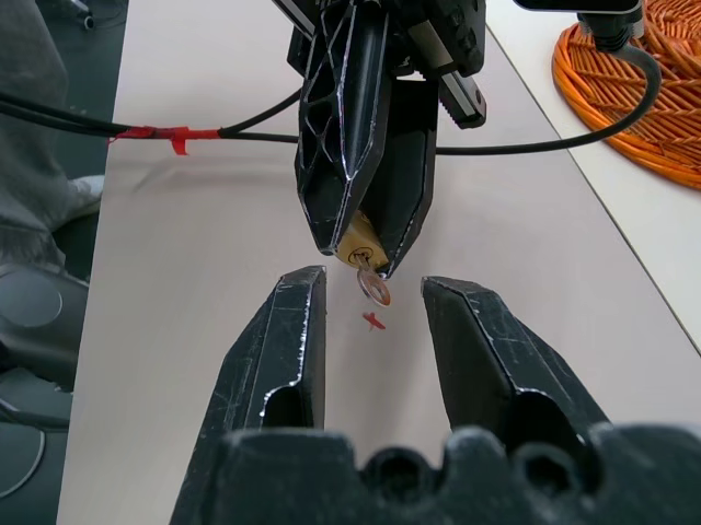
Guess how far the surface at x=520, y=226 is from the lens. 32.1 centimetres.
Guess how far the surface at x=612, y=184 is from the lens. 35.8 centimetres.
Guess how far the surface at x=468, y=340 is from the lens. 7.4 centimetres.
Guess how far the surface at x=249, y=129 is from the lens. 33.8 centimetres.
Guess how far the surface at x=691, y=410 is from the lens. 26.1 centimetres.
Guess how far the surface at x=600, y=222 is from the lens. 33.5 centimetres.
